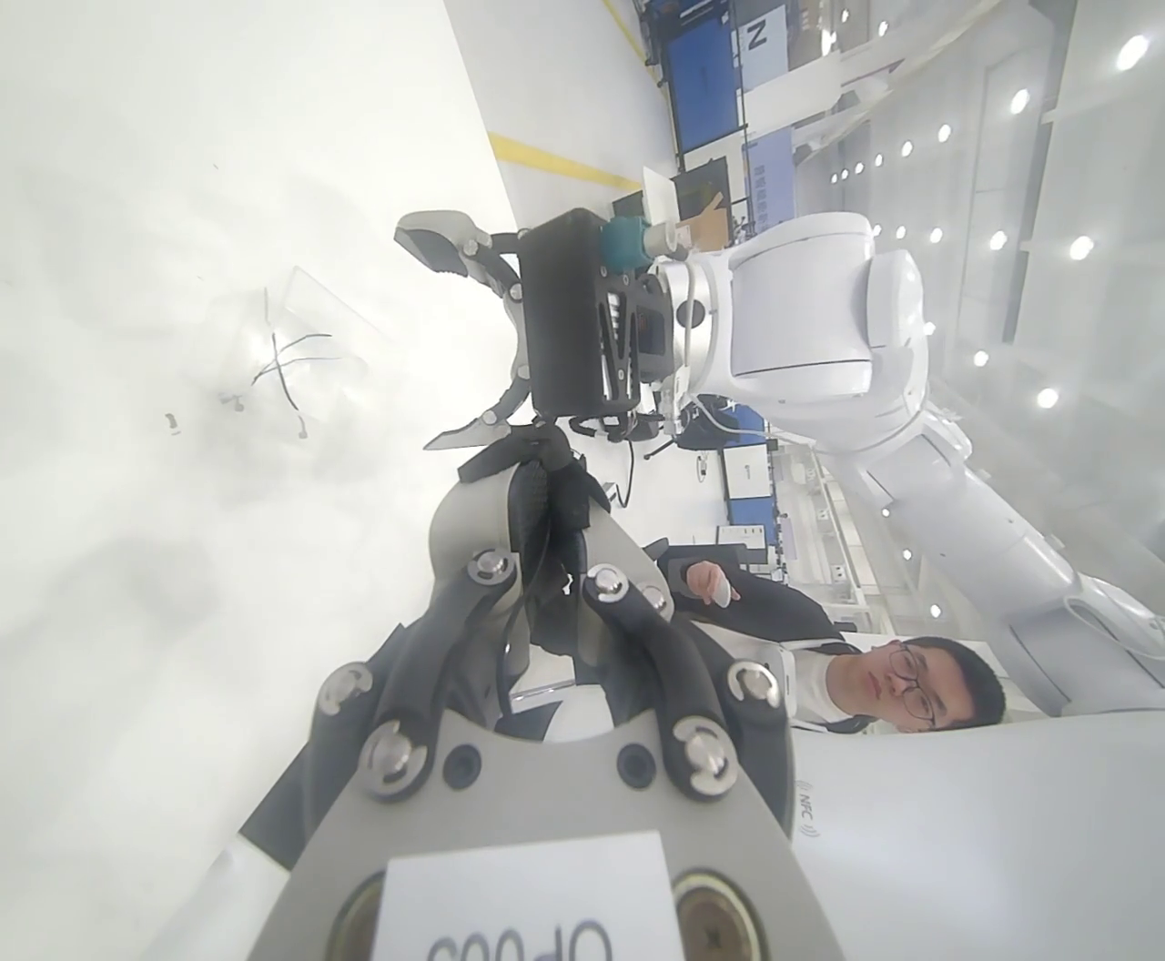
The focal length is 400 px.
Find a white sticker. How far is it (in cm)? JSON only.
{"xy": [592, 899], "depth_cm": 4.8}
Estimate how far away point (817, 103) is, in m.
4.478
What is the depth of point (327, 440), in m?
0.307
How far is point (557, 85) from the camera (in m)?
2.474
